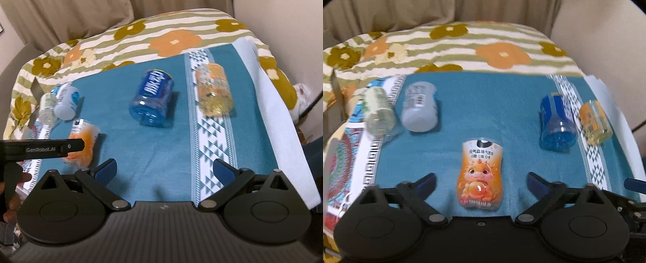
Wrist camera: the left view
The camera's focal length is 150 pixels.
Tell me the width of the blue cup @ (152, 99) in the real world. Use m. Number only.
0.058
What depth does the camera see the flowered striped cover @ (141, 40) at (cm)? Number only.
83.3
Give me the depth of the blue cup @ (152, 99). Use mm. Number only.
236
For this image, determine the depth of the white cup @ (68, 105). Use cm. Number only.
31.6
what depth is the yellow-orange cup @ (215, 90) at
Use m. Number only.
0.216
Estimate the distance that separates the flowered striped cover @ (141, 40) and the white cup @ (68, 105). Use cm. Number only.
71.1
